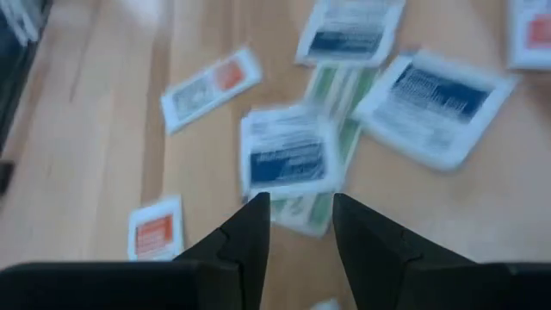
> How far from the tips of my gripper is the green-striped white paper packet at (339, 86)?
6.9 cm
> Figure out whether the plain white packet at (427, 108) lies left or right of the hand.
right
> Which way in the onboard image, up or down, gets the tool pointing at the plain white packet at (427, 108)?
up
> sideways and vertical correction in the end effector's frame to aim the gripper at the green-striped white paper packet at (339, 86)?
right 2.2 cm, up 3.8 cm
